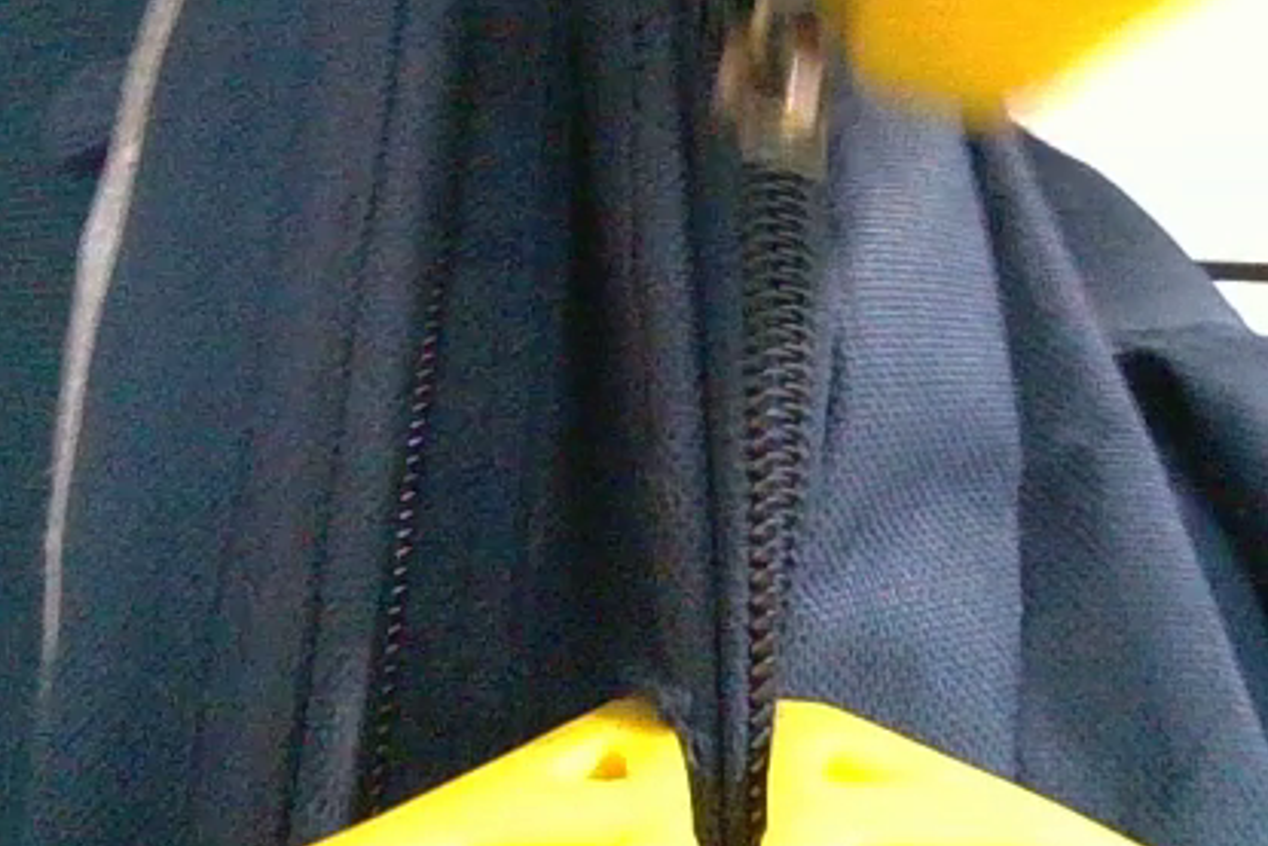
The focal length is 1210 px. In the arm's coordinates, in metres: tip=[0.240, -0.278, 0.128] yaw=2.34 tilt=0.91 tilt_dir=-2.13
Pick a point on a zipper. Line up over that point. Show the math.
Zipper: pixel (771, 364)
Where the gripper would land: (916, 824)
Offset right in the image ~ 0.007 m (as if seen from straight overhead; perspective puts the point's pixel left of the landing spot)
Offset up in the image ~ 0.031 m
Image right, in the arm's axes = (cos(yaw), sin(yaw)) = (cos(2.34), sin(2.34)) = (-0.696, 0.718)
Image up, in the arm's axes = (-sin(yaw), cos(yaw)) = (-0.718, -0.696)
Move = offset right * image right + offset up * image up = 0.007 * (-0.696, 0.718) + 0.031 * (-0.718, -0.696) = (-0.027, -0.017) m
New position = tip + move = (0.240, -0.278) + (-0.027, -0.017) = (0.213, -0.295) m
Distance to move = sqrt((-0.027)**2 + (-0.017)**2) = 0.032 m
Lined up already (within 0.02 m)? 0.032 >= 0.02, so no
